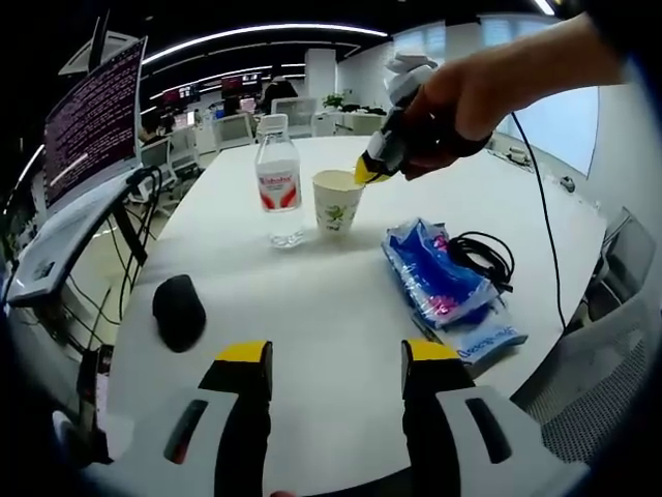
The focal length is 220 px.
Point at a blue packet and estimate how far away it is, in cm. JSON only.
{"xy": [447, 294], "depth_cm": 20.0}
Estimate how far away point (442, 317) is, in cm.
18.5
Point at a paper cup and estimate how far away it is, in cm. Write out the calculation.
Position in the image: (336, 201)
Endpoints: (316, 204), (359, 200)
Size in pixels = √((359 − 316)² + (204 − 200)²) = 43 px
Real size ≈ 5.6 cm
Depth = focal length × real size ÷ size in pixels = 220 × 5.6 ÷ 43 = 28.7 cm
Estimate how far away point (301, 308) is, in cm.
22.1
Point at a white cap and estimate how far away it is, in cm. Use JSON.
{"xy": [274, 123], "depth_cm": 21.0}
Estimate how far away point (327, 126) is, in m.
2.983
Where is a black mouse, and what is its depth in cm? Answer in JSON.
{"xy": [178, 310], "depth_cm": 18.2}
